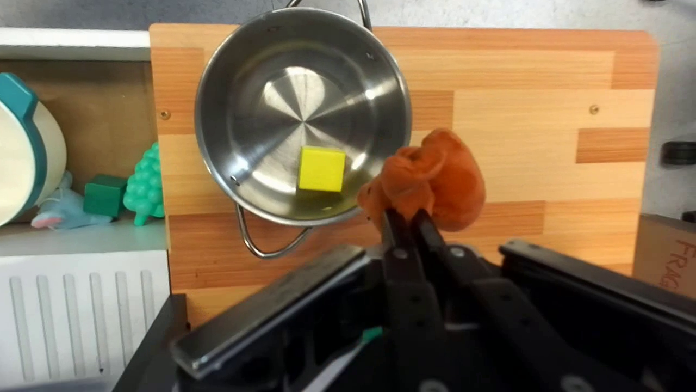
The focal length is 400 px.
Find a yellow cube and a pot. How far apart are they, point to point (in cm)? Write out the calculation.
Yellow cube: at (322, 170), depth ≈ 28.2 cm
Pot: at (255, 126), depth ≈ 29.8 cm
Offset in the image plane ≈ 6.1 cm
Depth offset = 29.8 - 28.2 = 1.6 cm
Distance = √(offset in the image plane² + depth offset²) = √(6.1² + 1.6²) = 6.3 cm
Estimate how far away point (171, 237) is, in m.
0.308
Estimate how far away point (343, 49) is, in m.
0.264
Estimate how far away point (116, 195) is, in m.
0.369
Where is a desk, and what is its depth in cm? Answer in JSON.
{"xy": [517, 117], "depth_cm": 32.2}
